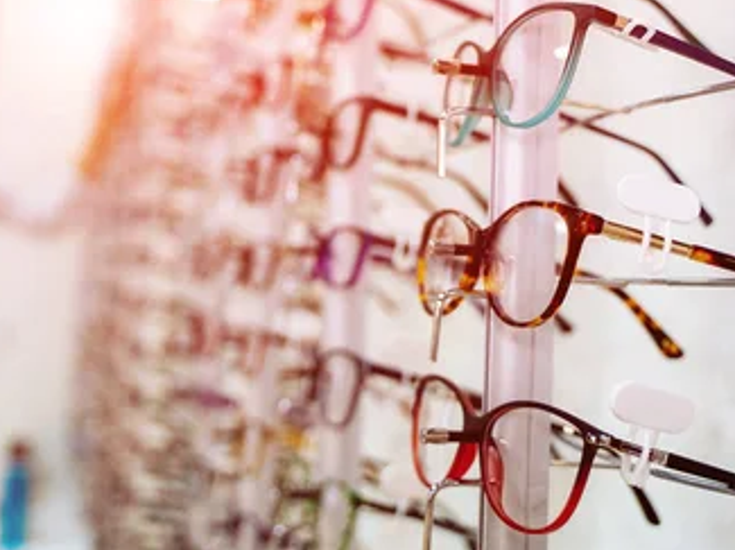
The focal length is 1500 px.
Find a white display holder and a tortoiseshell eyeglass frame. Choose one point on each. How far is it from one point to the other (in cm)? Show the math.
White display holder: pixel (656, 213), depth ≈ 46.4 cm
Tortoiseshell eyeglass frame: pixel (625, 234), depth ≈ 46.9 cm
Difference across the image ≈ 1.1 cm
Depth difference = 46.9 - 46.4 = 0.5 cm
Straight-line distance = √(difference across the image² + depth difference²) = √(1.1² + 0.5²) = 1.2 cm
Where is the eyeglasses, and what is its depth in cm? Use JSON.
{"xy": [557, 270], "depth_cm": 54.3}
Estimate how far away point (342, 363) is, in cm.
68.2
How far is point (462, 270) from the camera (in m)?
0.514
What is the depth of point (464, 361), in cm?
75.8
